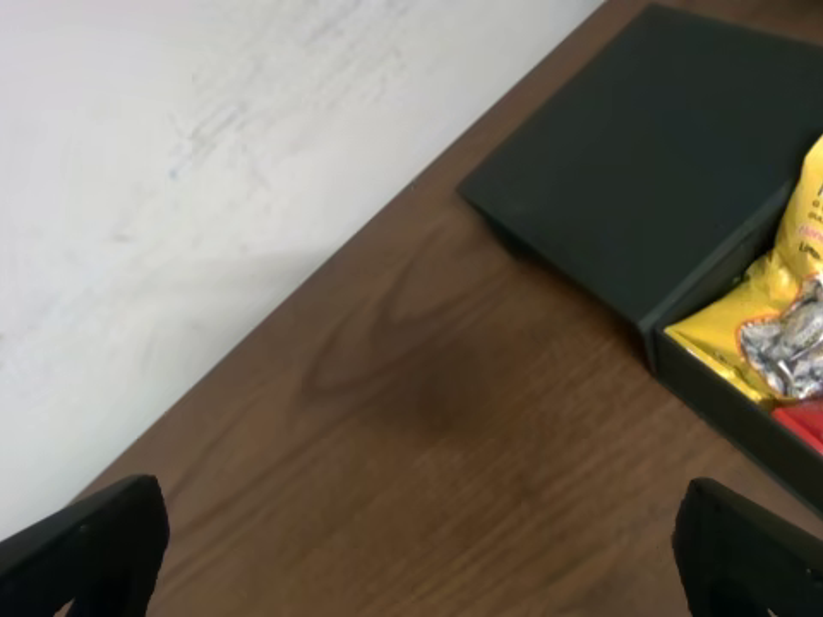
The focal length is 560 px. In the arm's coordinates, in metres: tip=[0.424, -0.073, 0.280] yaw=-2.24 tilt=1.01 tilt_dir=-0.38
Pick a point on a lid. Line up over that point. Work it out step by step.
Lid: at (657, 151)
Where the gripper would land: (611, 580)
Error right in the picture ≈ 0.072 m
Error up in the picture ≈ 0.232 m
Picture right, in the arm's axes = (cos(yaw), sin(yaw)) = (cos(-2.24), sin(-2.24)) = (-0.620, -0.784)
Picture up, in the arm's axes = (-sin(yaw), cos(yaw)) = (0.784, -0.620)
Move = error right × picture right + error up × picture up = 0.072 × (-0.620, -0.784) + 0.232 × (0.784, -0.620) = (0.137, -0.200) m
Goal = tip + move = (0.424, -0.073) + (0.137, -0.200) = (0.561, -0.273) m
Distance to move = √(0.137² + (-0.200)²) = 0.242 m
Already lined up (within 0.02 m)? 0.242 ≥ 0.02, so no
